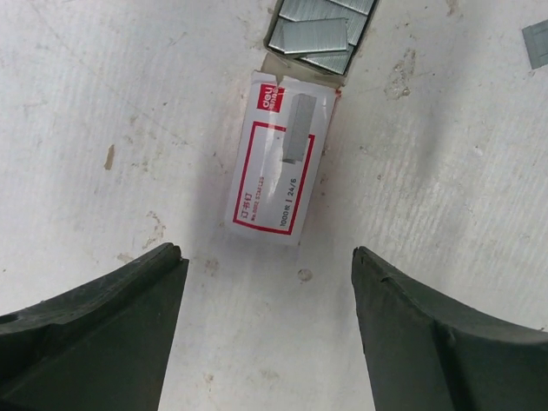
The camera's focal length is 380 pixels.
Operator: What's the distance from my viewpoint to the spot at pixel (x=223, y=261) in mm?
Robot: Its depth is about 186mm.
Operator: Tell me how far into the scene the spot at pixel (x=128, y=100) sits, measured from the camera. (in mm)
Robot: That's 176mm.
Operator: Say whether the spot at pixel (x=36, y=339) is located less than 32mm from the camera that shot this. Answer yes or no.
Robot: No.
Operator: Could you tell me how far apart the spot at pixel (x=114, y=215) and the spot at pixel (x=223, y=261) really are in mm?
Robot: That's roughly 59mm.
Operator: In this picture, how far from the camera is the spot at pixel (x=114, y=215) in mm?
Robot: About 187mm from the camera.
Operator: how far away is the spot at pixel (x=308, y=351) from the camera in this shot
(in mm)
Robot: 190mm or so.
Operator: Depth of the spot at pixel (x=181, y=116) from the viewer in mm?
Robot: 175mm.
